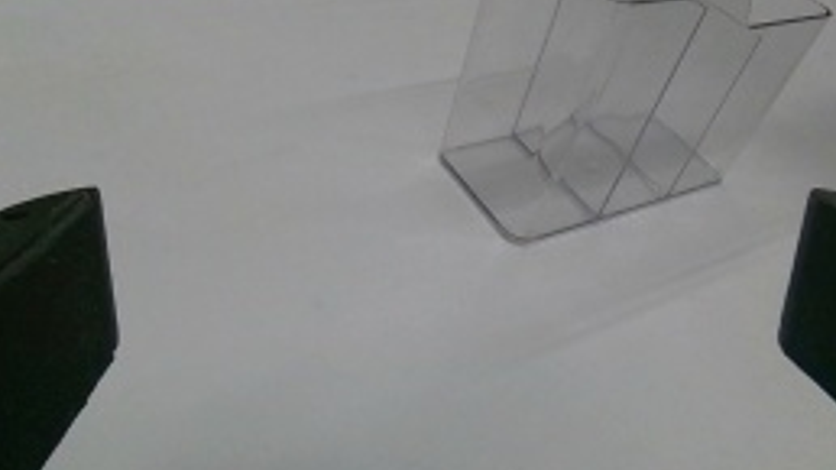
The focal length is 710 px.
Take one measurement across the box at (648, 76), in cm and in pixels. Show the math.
Actual size ≈ 13.1 cm
Edges: (463, 81), (793, 73)
Size in the image = √((793 - 463)² + (81 - 73)²) = 330 px
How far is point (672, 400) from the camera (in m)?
0.227
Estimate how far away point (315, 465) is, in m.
0.190
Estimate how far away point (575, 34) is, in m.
0.220
